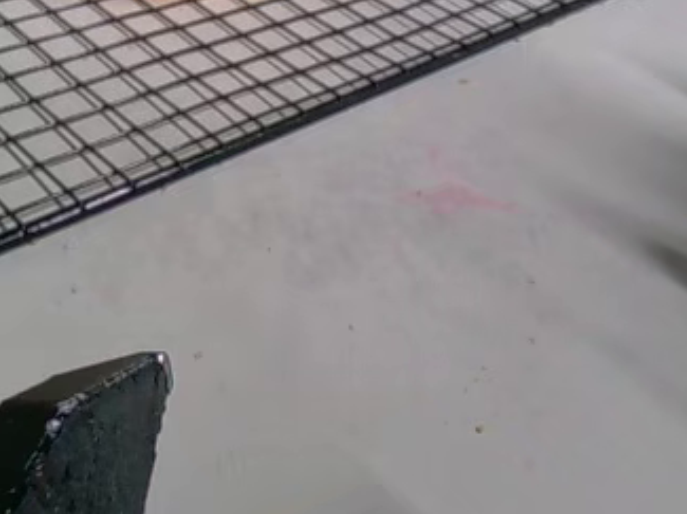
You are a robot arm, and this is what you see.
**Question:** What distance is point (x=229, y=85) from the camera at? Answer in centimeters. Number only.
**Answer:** 22.6

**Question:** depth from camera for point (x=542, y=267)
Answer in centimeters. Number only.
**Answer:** 18.5

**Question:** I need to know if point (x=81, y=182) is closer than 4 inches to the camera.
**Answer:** No

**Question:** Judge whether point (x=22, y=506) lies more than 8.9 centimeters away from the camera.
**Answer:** No

